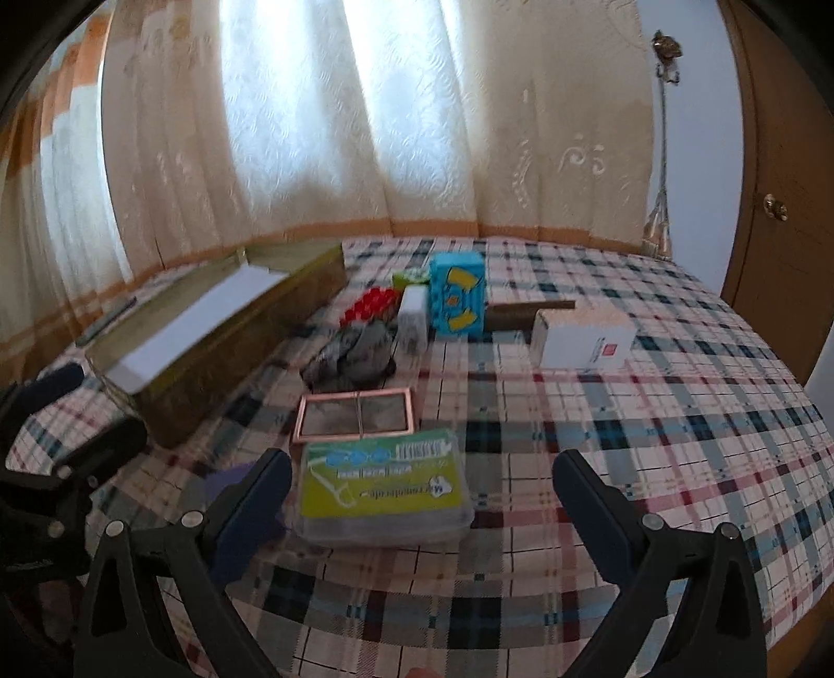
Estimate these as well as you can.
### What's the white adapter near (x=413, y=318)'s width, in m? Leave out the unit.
0.024

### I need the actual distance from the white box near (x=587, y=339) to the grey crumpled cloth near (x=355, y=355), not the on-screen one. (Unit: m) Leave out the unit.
0.160

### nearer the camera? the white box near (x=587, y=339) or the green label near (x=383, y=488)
green label

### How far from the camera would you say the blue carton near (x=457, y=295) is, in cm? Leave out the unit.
25.2

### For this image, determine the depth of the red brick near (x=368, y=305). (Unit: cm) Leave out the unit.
28.3

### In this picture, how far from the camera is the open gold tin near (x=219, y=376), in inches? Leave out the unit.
8.3

